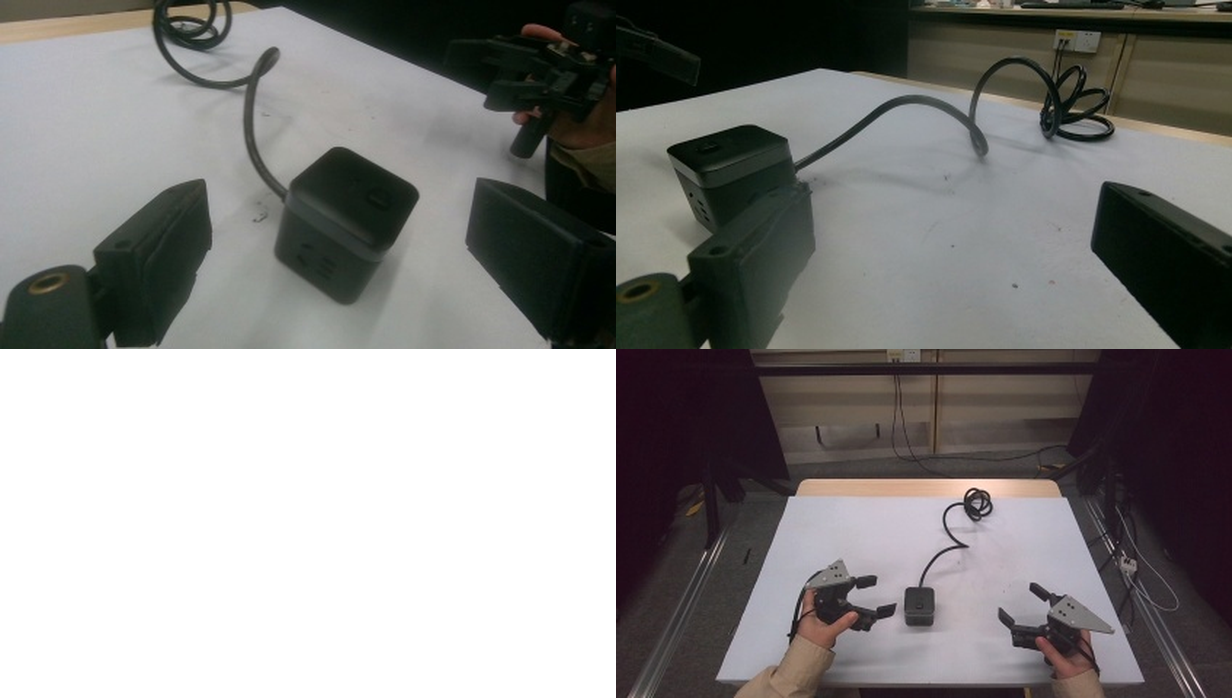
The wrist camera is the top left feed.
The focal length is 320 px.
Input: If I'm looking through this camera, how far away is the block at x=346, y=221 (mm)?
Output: 151
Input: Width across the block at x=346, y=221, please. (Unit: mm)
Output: 57
